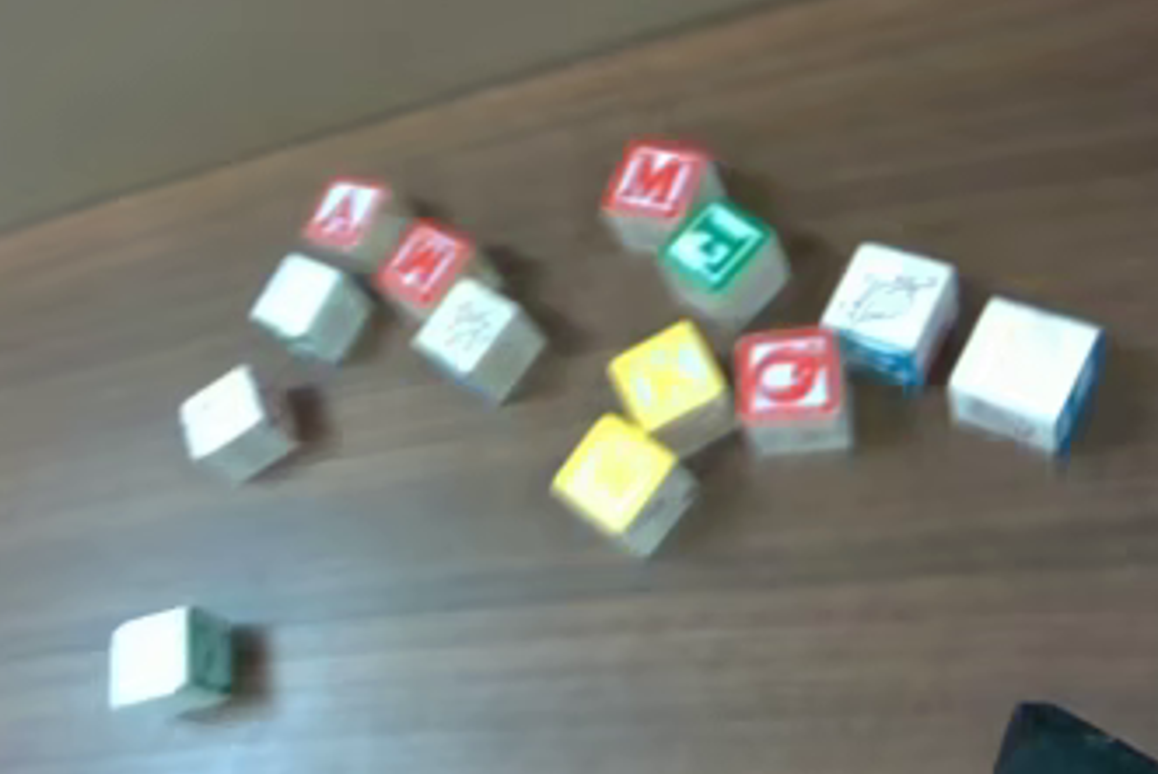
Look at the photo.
### Shifting the small pale wooden cube at [481, 341] which way, right or left in the camera view, would widen the horizontal gap between it and the red-lettered block at [792, 401]?
left

### Would a robot that believes the red-lettered block at [792, 401] is further right than the small pale wooden cube at [481, 341] in this view be mistaken?
no

